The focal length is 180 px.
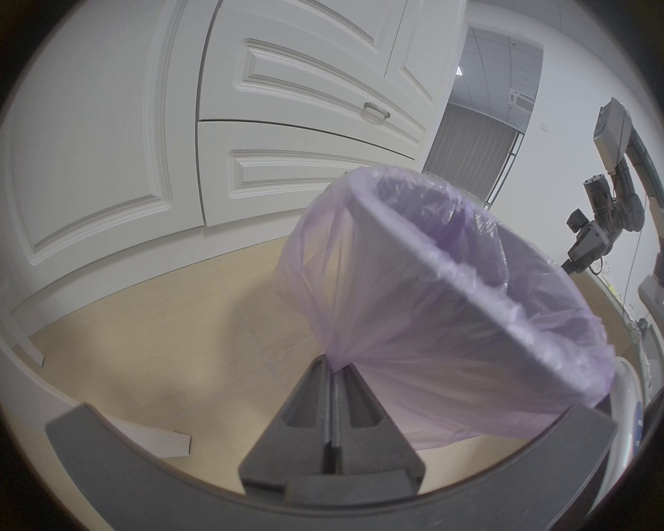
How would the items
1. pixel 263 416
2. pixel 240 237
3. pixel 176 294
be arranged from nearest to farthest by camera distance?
1. pixel 263 416
2. pixel 176 294
3. pixel 240 237

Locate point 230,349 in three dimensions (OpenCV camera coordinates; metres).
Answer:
(-0.144, 0.119, 0.221)

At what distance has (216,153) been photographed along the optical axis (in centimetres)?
22.4

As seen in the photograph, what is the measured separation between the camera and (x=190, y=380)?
170mm

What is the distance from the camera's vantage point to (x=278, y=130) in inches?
10.48

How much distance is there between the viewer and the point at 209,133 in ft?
0.647

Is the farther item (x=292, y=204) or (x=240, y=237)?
(x=292, y=204)

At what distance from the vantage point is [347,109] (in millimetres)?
319

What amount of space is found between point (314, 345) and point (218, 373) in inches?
5.64

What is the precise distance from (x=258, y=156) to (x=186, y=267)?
0.857 feet

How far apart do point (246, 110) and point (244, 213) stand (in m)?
0.188

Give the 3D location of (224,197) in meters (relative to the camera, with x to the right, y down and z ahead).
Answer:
(-0.192, -0.124, 0.281)

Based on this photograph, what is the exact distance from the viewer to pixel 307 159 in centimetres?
34.9

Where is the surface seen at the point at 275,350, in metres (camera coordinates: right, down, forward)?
(-0.082, 0.121, 0.239)

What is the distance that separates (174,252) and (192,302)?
10.6 cm

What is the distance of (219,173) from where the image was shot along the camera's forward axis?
24.8 cm

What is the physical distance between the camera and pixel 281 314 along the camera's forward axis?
29.0cm

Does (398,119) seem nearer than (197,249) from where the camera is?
No

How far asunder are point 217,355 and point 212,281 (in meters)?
0.148

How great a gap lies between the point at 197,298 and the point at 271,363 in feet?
0.572

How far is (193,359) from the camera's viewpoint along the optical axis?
19.2 cm

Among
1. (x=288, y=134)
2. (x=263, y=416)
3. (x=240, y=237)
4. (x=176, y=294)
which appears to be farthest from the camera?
(x=240, y=237)
